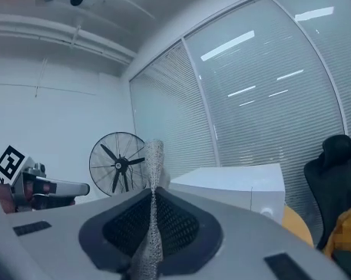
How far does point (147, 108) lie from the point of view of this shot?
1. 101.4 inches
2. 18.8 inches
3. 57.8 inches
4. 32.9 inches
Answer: 3
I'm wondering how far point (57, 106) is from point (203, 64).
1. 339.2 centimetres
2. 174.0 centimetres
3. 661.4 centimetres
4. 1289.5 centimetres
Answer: 2
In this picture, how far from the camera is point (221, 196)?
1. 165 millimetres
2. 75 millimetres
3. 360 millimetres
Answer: 3
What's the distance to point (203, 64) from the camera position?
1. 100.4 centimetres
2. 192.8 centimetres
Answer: 1
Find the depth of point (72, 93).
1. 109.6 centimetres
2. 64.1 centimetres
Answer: 1
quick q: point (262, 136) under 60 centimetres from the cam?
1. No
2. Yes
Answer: 1
